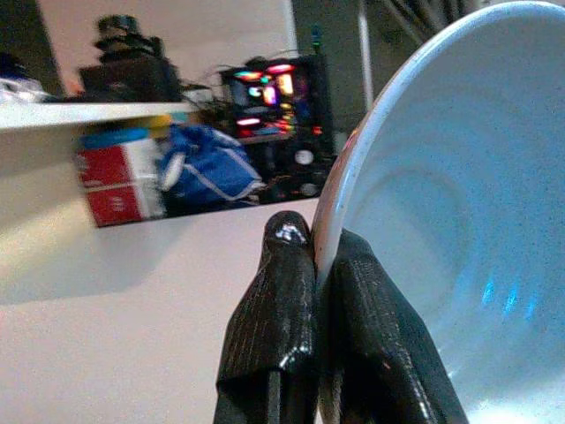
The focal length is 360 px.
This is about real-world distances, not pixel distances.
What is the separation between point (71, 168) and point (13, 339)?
57.3 centimetres

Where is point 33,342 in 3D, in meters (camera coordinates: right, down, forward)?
(-0.316, 0.166, 0.451)

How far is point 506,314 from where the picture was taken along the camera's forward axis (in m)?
0.145

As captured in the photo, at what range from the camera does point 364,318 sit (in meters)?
0.062

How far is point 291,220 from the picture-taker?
0.090 m

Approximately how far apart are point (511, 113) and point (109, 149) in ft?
3.182

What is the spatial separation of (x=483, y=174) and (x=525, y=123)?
0.072ft

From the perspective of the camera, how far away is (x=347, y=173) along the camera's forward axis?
0.073 meters

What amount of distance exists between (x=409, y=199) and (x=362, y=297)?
7.5cm

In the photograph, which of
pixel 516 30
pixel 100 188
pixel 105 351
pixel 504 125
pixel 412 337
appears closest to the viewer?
pixel 412 337

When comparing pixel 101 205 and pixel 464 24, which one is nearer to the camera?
pixel 464 24

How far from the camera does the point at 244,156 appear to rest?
3.533 feet

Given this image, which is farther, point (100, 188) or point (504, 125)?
point (100, 188)

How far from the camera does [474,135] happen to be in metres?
0.128

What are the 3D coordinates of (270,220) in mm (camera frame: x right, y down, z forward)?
(-4, 3, 94)

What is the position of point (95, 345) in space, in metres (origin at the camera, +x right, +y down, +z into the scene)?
(-0.222, 0.159, 0.421)

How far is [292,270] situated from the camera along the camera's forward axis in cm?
6.9

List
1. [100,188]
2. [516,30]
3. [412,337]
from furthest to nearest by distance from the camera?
1. [100,188]
2. [516,30]
3. [412,337]

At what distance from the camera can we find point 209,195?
3.300 ft

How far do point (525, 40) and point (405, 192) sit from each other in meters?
0.056

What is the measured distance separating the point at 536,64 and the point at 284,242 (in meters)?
0.092

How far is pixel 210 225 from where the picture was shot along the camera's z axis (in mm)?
812
